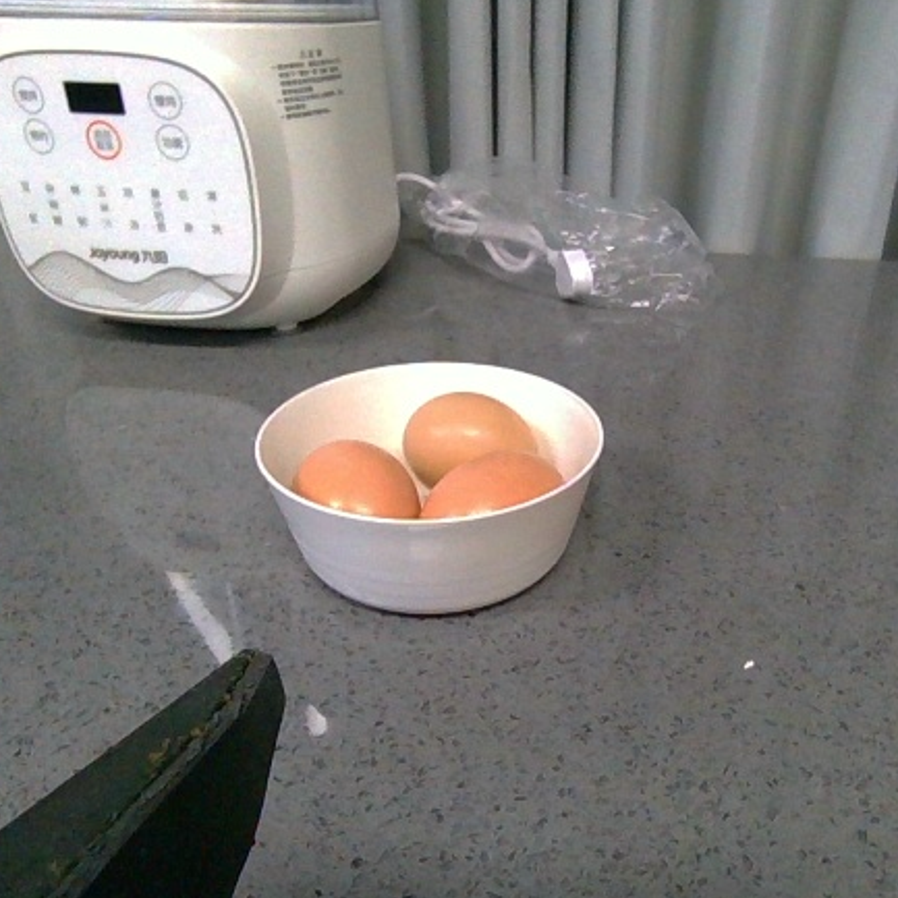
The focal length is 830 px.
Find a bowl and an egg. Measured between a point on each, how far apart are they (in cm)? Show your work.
Bowl: at (397, 565), depth ≈ 25.0 cm
Egg: at (351, 475), depth ≈ 26.8 cm
Gap across the image ≈ 3.3 cm
Depth gap = 26.8 - 25.0 = 1.8 cm
Total distance = sqrt(gap across the image^2 + depth gap^2) = sqrt(3.3^2 + 1.8^2) = 3.8 cm
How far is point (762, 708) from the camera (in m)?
0.240
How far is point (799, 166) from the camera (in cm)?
67.9
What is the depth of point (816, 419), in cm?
41.1
